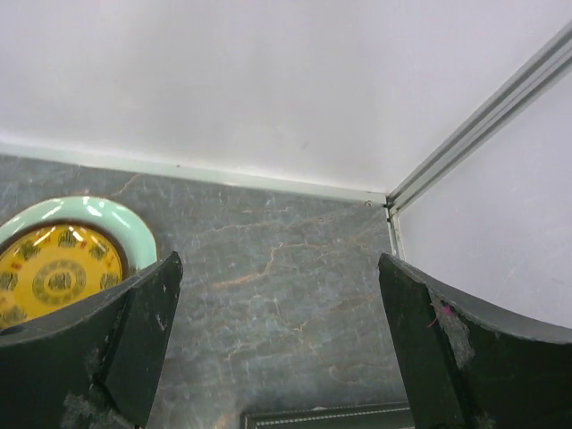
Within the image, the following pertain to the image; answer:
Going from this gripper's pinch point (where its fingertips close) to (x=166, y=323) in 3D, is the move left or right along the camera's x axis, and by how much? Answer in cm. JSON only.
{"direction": "left", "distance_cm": 4.2}

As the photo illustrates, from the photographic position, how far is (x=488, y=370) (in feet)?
0.233

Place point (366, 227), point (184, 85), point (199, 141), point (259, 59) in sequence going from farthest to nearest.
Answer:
point (366, 227) → point (199, 141) → point (184, 85) → point (259, 59)

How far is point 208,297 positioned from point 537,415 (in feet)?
1.465

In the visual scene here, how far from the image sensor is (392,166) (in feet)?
1.936

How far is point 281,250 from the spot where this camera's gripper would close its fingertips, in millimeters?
389

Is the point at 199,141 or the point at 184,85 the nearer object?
the point at 184,85

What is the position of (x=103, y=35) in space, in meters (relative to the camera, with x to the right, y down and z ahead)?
(-0.193, -0.192, 0.368)

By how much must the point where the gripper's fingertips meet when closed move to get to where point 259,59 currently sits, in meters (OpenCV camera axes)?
(-0.027, -0.200, 0.251)

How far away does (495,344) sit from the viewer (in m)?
0.068

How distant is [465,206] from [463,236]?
0.043m

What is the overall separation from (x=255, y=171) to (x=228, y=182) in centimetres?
5.0

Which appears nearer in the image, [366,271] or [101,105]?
[101,105]

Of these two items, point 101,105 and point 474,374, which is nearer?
point 474,374

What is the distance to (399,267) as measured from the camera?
4.94 inches

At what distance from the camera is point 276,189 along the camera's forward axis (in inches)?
23.08

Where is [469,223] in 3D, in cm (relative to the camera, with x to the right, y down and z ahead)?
(26.2, 1.2, 49.2)

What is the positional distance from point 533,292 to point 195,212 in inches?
17.59

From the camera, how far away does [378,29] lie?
0.370 metres

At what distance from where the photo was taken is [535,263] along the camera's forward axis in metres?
0.391

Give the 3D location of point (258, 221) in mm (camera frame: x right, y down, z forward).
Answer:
(-40, 9, 550)

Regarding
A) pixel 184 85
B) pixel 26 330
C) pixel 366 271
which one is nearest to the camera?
pixel 26 330

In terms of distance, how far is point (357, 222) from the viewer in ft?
1.966

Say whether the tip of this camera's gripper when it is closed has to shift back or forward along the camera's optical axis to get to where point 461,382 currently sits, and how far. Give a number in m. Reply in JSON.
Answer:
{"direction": "back", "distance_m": 0.067}

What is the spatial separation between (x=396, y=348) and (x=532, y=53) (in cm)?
43.2

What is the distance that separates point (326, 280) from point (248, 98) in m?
0.286

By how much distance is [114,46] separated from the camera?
381 mm
